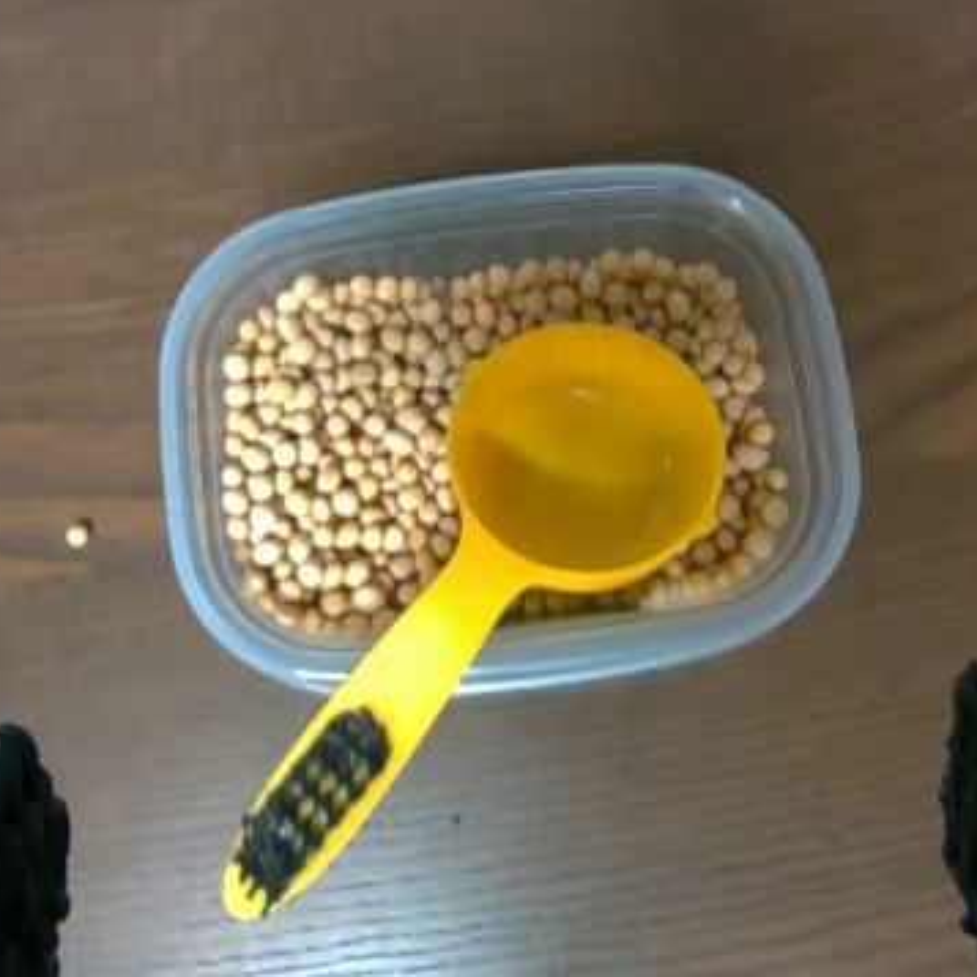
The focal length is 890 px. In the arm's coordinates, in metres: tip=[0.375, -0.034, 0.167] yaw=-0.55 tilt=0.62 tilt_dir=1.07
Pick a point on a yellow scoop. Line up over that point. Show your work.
Yellow scoop: at (587, 433)
Spot straight below the gripper: (495, 709)
Error right in the picture: about 0.024 m
Error up in the picture: about 0.071 m
Picture right, in the arm's axes = (cos(yaw), sin(yaw)) = (cos(-0.55), sin(-0.55)) = (0.853, -0.523)
Picture up, in the arm's axes = (-sin(yaw), cos(yaw)) = (0.523, 0.853)
Move = error right * picture right + error up * picture up = 0.024 * (0.853, -0.523) + 0.071 * (0.523, 0.853) = (0.058, 0.048) m
Target = tip + move = (0.375, -0.034) + (0.058, 0.048) = (0.433, 0.014) m
Distance to move = sqrt(0.058^2 + 0.048^2) = 0.075 m
Lined up to begin with (within 0.02 m)? 0.075 >= 0.02, so no
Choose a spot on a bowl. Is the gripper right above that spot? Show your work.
Bowl: at (447, 225)
Spot straight below the gripper: (495, 709)
Error right in the picture: about -0.011 m
Error up in the picture: about 0.121 m
Picture right, in the arm's axes = (cos(yaw), sin(yaw)) = (cos(-0.55), sin(-0.55)) = (0.853, -0.523)
Picture up, in the arm's axes = (-sin(yaw), cos(yaw)) = (0.523, 0.853)
Move = error right * picture right + error up * picture up = -0.011 * (0.853, -0.523) + 0.121 * (0.523, 0.853) = (0.054, 0.109) m
Target = tip + move = (0.375, -0.034) + (0.054, 0.109) = (0.429, 0.075) m
Distance to move = sqrt(0.054^2 + 0.109^2) = 0.122 m
Lined up (within 0.02 m)? 0.122 >= 0.02, so no
